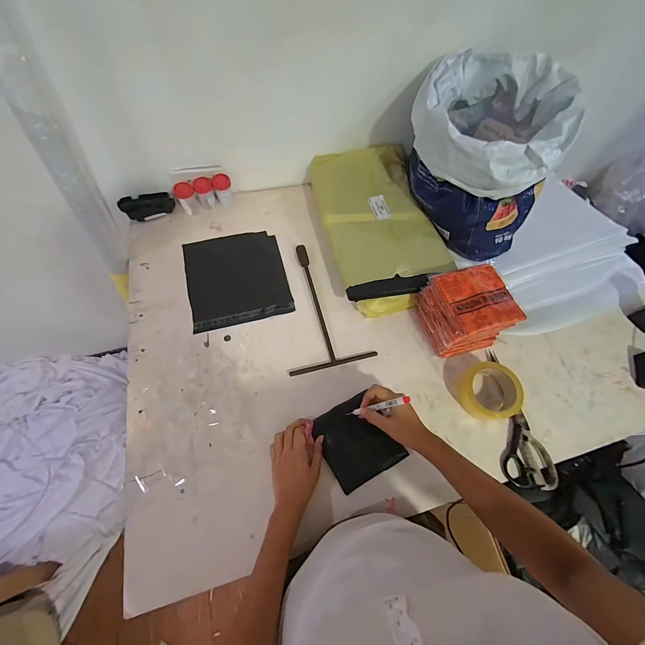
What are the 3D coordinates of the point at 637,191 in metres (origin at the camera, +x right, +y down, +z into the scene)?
(1.143, -0.476, 1.016)

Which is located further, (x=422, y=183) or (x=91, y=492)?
(x=91, y=492)

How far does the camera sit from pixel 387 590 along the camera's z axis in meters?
0.252

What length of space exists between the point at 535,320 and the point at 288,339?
574 millimetres

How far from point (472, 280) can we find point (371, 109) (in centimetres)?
45.1

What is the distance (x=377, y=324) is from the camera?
24.43 inches

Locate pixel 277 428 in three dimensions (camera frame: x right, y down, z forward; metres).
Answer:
(-0.081, 0.191, 0.516)

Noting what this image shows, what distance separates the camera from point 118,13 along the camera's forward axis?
0.482 metres

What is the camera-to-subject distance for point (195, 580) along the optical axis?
0.415 meters

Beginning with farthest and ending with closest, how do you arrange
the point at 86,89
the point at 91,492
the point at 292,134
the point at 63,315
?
the point at 63,315, the point at 91,492, the point at 292,134, the point at 86,89

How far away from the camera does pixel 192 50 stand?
0.566m

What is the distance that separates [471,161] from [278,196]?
476 millimetres

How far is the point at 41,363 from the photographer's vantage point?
1237 millimetres

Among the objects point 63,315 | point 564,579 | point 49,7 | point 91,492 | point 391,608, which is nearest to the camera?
point 391,608

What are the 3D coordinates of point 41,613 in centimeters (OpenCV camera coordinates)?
(-94.8, 98.2, 98.1)

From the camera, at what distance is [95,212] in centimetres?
54.1

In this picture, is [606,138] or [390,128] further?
[606,138]

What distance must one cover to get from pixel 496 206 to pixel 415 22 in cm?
37.1

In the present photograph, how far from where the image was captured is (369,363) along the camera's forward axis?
581 mm

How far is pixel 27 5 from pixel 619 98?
1.814 meters

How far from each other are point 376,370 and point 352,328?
0.103 m

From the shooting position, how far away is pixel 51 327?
5.029ft

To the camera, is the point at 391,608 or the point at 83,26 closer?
the point at 391,608
